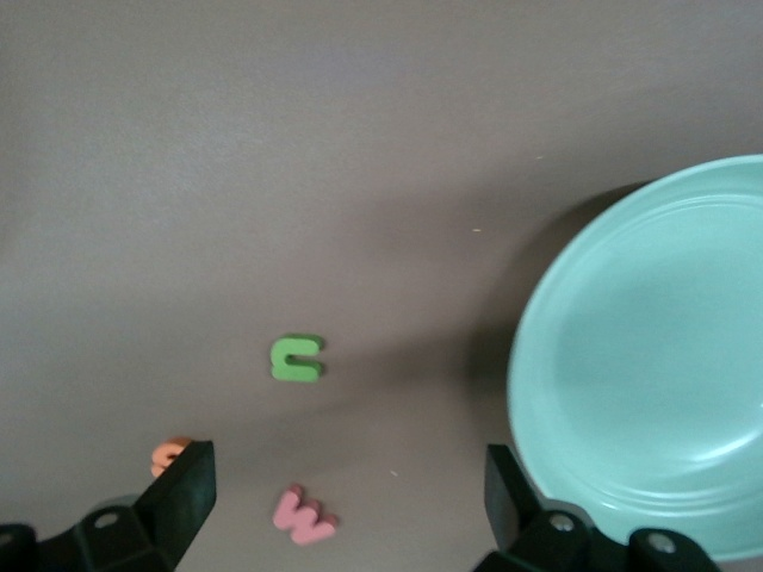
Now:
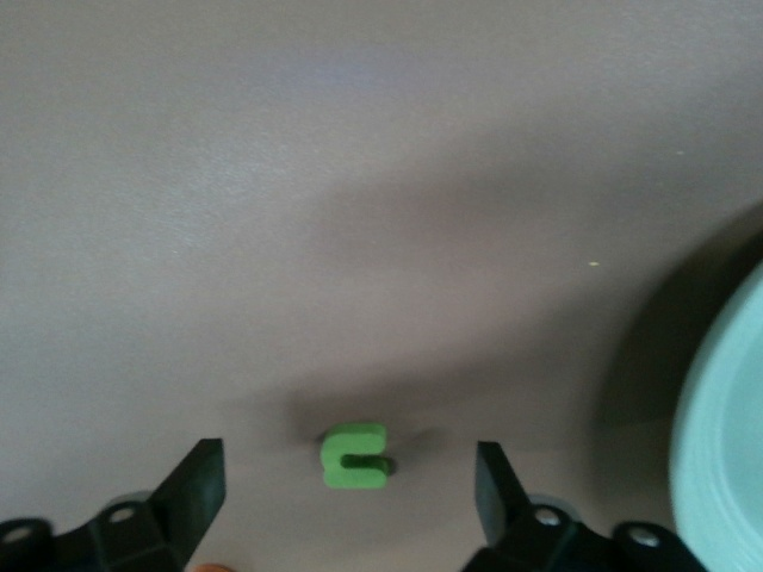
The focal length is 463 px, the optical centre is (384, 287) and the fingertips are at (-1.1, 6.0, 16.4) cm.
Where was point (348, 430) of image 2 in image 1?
[292, 337]
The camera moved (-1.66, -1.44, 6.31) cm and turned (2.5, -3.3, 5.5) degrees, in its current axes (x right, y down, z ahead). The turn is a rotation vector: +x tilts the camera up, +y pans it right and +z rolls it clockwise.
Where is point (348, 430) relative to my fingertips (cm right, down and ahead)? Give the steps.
Match in image 1: (292, 337)
Lens distortion: small
Without the rotation = (292, 337) rotated by (-2.5, 3.3, -5.5) degrees = (325, 364)
Disparity in y = 364 - 430 = -66 px
Pixels from centre = 364 - 287 = 77 px
Depth = (focal length * move down - pixels from centre * move ahead) / disparity = (463 * (-1.44) - 77 * 6.31) / (-66) = (-666.72 - 485.87) / (-66) = -1152.59 / (-66) = 17.5 cm
Right of the camera = (x - centre x) * depth / focal length = (348 - 384) * 17.5 / 463 = -1.4 cm
Down from the camera = (y - centre y) * depth / focal length = (430 - 287) * 17.5 / 463 = 5.4 cm
Offset = (right, down, depth) - fingertips = (-1.4, 5.4, 17.5) - (-1.1, 6.0, 16.4) = (-0.3, -0.6, 1.1) cm
Between the fingers? maybe
